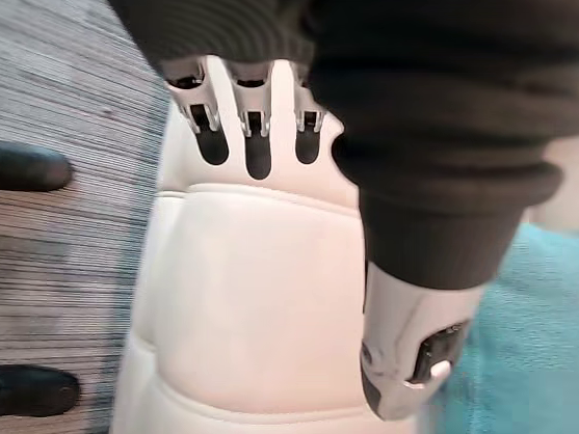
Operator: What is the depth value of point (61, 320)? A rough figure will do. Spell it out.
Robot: fifty-one centimetres
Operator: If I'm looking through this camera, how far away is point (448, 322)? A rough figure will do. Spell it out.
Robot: seven centimetres
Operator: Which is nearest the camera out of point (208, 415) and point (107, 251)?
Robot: point (208, 415)
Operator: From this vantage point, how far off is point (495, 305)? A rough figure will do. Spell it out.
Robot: thirty centimetres
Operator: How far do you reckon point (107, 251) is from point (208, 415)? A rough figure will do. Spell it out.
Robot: thirty-eight centimetres
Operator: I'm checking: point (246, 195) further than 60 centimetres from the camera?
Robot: no
